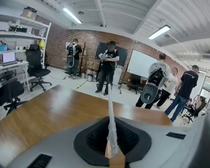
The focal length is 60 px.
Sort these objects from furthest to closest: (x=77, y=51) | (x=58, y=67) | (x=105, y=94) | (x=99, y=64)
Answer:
(x=58, y=67) > (x=99, y=64) > (x=77, y=51) > (x=105, y=94)

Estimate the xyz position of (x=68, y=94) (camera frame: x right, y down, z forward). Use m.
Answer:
(-0.254, 0.070, 0.398)

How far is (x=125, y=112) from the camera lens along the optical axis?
0.357 meters

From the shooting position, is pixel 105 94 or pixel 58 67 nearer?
pixel 105 94

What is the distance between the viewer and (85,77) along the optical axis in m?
2.868

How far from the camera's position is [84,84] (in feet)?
7.615

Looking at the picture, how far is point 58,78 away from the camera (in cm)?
219.8

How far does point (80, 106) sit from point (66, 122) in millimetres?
116

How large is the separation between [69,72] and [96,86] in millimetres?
1329

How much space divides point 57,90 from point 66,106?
0.598 ft

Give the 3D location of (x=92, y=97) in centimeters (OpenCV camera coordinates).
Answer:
(-8.7, 9.7, 43.8)

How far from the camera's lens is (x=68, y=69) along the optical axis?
247.1cm

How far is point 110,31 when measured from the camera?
8.379 ft

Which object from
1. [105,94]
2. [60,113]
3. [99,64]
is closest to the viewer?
[60,113]

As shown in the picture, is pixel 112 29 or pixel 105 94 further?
pixel 112 29

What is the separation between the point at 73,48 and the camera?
83.24 inches

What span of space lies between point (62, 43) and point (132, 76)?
4.418 meters

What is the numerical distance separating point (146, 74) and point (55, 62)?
4.882 meters

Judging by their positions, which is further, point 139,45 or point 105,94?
point 139,45

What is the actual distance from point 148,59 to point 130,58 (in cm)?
73.7

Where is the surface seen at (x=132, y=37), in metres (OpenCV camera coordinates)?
(1.318, -2.362, 2.493)

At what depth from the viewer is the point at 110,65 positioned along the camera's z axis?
1.590 m

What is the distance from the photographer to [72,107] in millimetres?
310
